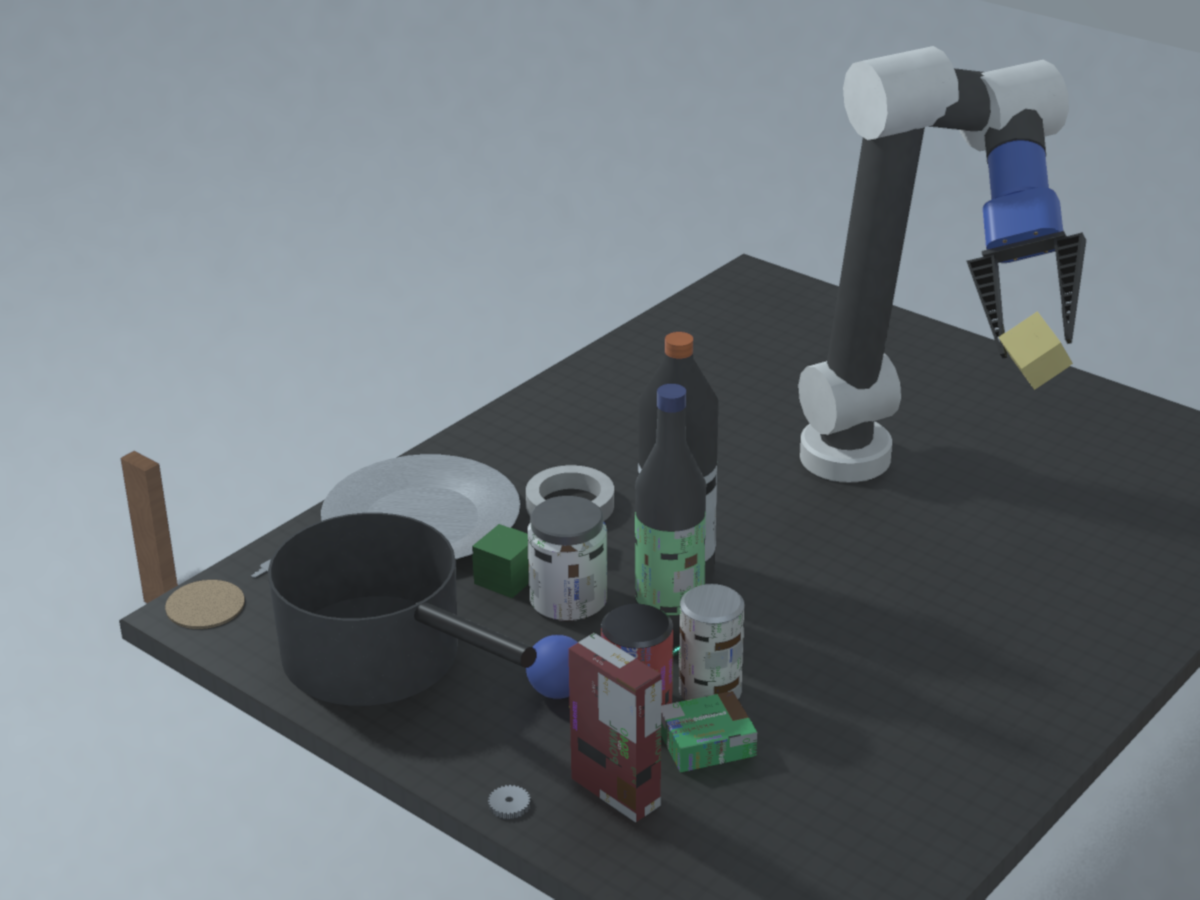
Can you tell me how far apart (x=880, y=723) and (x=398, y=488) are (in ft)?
2.31

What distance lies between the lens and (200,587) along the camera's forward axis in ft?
7.52

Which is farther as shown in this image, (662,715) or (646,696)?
(662,715)

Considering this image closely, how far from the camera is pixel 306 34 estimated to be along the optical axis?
6427 millimetres

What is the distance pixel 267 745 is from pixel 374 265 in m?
1.84

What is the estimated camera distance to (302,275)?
497.6 cm

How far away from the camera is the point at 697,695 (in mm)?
2089

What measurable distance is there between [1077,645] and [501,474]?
0.72 m

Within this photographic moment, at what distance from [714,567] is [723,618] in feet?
0.87

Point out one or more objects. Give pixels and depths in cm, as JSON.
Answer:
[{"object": "coaster", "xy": [205, 604], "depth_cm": 226.4}, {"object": "bottle", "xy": [669, 514], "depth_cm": 210.7}]

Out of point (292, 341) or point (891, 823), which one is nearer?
point (891, 823)

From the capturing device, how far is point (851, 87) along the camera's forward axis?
2.20 metres

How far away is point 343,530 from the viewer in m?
2.22

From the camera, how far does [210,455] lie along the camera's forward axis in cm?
426.1

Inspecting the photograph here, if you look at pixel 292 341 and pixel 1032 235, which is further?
pixel 292 341

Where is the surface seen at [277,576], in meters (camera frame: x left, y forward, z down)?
(0.350, 2.161, 0.137)

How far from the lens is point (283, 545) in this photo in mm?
2167

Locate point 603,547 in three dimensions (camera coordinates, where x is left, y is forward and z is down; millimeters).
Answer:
(-4, 2208, 108)
